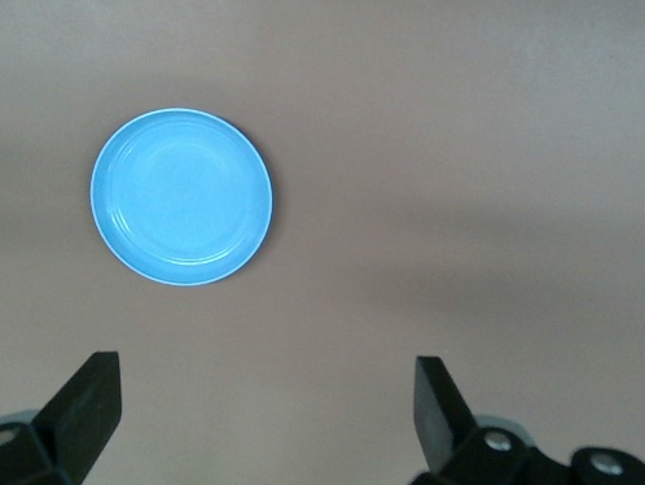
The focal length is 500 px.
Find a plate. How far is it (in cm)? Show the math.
Pixel: (181, 193)
Edge pixels: (91, 197), (271, 197)
Apparent size = 271 - 91 = 180 px
Real size ≈ 19.8 cm
Depth = focal length · real size / apparent size = 500 · 19.8 / 180 = 55.0 cm
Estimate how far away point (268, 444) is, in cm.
62.1
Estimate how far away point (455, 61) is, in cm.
53.5
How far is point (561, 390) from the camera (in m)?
0.604
